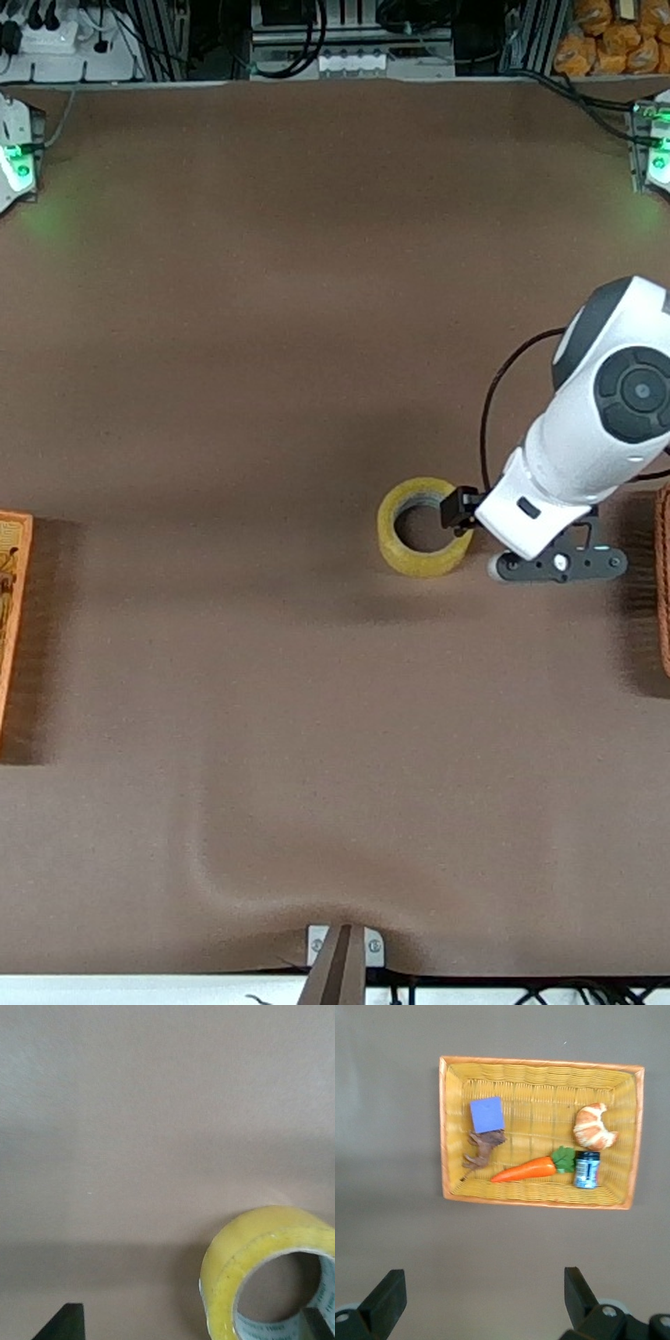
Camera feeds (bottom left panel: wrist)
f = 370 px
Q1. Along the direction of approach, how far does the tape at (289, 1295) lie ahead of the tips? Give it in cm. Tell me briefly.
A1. Looks like 10.6 cm.

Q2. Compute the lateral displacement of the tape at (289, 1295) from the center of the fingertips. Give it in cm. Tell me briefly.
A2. 6.5 cm to the right, approximately.

